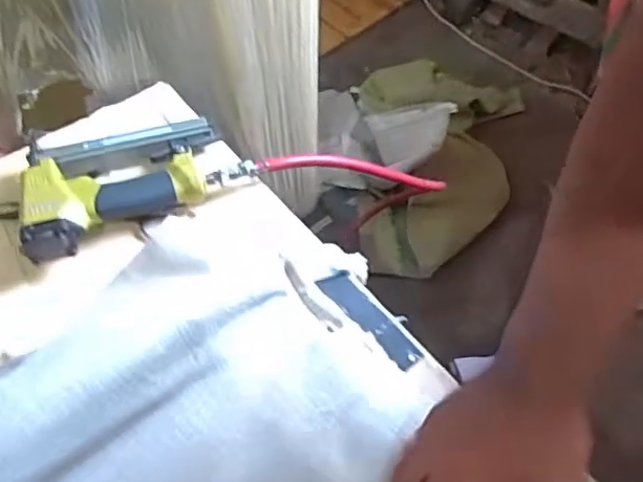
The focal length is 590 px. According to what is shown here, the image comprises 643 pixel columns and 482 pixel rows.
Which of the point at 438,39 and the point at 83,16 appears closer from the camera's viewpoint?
the point at 83,16

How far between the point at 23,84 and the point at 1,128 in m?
0.07

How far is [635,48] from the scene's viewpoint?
300 mm

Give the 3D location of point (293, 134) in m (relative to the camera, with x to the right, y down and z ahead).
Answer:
(-0.041, -0.155, 0.854)

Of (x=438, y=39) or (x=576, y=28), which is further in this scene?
(x=438, y=39)

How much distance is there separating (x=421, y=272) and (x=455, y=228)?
4.54 inches

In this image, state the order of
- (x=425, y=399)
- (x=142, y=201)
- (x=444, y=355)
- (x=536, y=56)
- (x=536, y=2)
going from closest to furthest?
(x=425, y=399)
(x=142, y=201)
(x=444, y=355)
(x=536, y=2)
(x=536, y=56)

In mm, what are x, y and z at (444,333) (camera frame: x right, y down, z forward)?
(216, 164, 1045)

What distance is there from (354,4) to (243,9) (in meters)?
0.95

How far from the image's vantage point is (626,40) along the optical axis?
30.0cm

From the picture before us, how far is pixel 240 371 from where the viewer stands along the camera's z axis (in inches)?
18.08

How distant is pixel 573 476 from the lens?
0.32 m

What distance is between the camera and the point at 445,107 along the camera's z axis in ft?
3.61

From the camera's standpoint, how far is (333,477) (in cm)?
42.6

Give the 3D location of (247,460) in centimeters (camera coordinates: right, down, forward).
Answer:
(-5.4, 16.1, 42.8)

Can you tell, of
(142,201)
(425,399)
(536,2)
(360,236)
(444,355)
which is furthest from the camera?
(536,2)

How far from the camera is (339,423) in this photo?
0.44 meters

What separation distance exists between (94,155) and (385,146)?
0.72m

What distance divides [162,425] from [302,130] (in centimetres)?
53.1

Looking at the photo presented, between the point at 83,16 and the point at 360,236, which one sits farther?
the point at 360,236

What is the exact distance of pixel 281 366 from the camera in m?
0.47

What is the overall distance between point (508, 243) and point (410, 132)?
11.51 inches

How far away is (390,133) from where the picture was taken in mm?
1206
